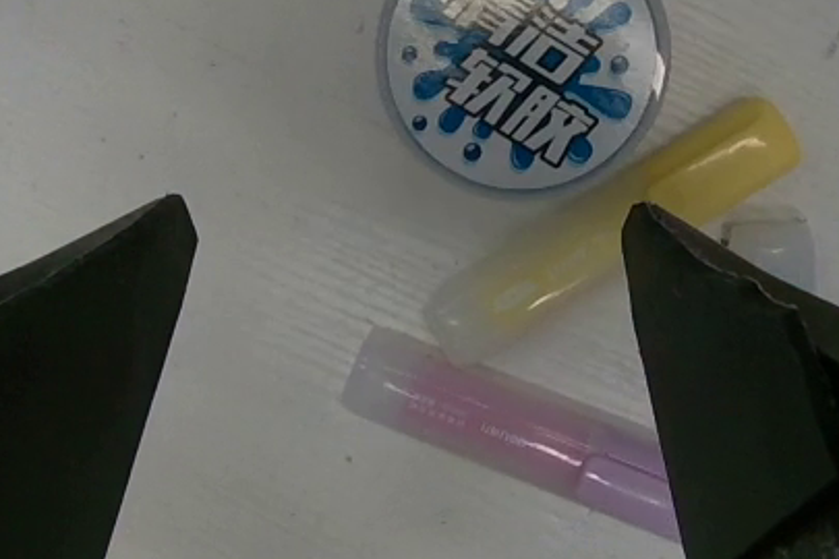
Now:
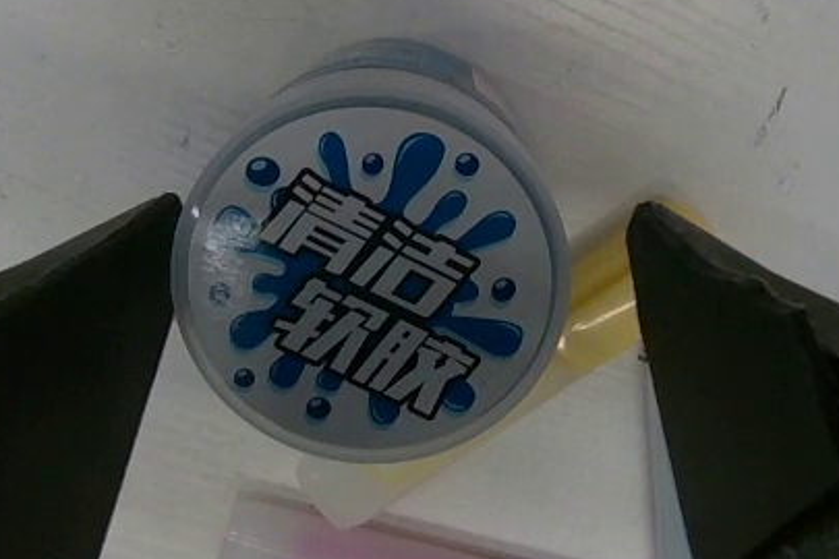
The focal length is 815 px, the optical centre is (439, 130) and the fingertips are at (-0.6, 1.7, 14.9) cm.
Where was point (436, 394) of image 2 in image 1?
[562, 147]
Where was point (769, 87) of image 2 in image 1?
[838, 11]
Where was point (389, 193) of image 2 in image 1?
out of view
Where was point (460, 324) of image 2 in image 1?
[585, 90]
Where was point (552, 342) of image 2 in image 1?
[653, 113]
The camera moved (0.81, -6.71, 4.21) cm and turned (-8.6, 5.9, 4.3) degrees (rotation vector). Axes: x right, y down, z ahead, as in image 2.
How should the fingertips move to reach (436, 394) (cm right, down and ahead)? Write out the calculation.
Same point in image 1: (562, 147)
Lens distortion: small
With the camera's turn undone = (562, 147) rotated by (8.6, -5.9, -4.3) degrees = (474, 18)
Disparity in y = 18 - 394 = -376 px
Pixels from centre = 18 - 130 = -112 px
Depth = (focal length * move down - pixels from centre * move ahead) / disparity = (815 * (-6.71) - (-112) * 4.21) / (-376) = (-5468.65 - (-471.52)) / (-376) = -4997.13 / (-376) = 13.3 cm
Right of the camera = (x - centre x) * depth / focal length = (436 - 439) * 13.3 / 815 = 0.0 cm
Down from the camera = (y - centre y) * depth / focal length = (394 - 130) * 13.3 / 815 = 4.3 cm
From the fingertips = (right, down, depth) - fingertips = (0.0, 4.3, 13.3) - (-0.6, 1.7, 14.9) = (0.6, 2.6, -1.6) cm
Between the fingers? maybe
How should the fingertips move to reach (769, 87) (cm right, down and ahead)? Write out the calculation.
Same point in image 1: (838, 11)
Lens distortion: small
With the camera's turn undone = (838, 11) rotated by (8.6, -5.9, -4.3) degrees = (736, -136)
Disparity in y = -136 - 87 = -223 px
Pixels from centre = -136 - 130 = -266 px
Depth = (focal length * move down - pixels from centre * move ahead) / disparity = (815 * (-6.71) - (-266) * 4.21) / (-223) = (-5468.65 - (-1119.86)) / (-223) = -4348.79 / (-223) = 19.5 cm
Right of the camera = (x - centre x) * depth / focal length = (769 - 439) * 19.5 / 815 = 7.9 cm
Down from the camera = (y - centre y) * depth / focal length = (87 - 130) * 19.5 / 815 = -1.0 cm
From the fingertips = (right, down, depth) - fingertips = (7.9, -1.0, 19.5) - (-0.6, 1.7, 14.9) = (8.5, -2.7, 4.6) cm
Between the fingers? no
